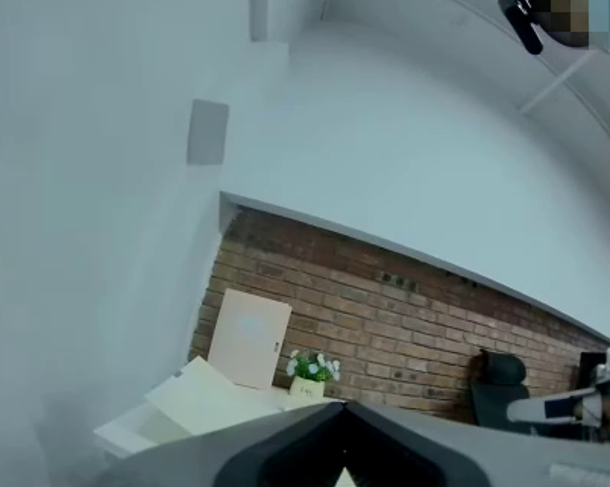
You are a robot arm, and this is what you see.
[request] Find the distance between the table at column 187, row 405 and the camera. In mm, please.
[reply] It's 325 mm away.
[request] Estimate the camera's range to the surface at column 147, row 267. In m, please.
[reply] About 0.693 m.
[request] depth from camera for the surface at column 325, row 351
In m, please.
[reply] Its depth is about 0.833 m.
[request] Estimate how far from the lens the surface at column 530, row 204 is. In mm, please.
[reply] The surface at column 530, row 204 sits about 1012 mm away.
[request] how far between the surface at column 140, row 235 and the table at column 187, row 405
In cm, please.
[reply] Somewhere around 55.4 cm.
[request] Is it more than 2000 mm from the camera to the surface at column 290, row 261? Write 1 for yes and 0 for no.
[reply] 0
